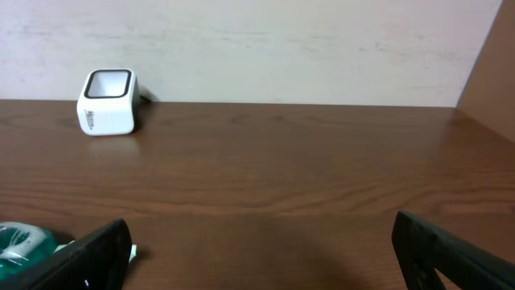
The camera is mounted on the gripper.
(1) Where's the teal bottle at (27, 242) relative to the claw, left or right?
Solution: left
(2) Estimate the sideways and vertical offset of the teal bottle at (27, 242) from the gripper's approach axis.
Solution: 8.1 inches left, 4.2 inches down
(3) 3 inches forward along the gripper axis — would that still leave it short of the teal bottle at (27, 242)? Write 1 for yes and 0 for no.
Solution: 1
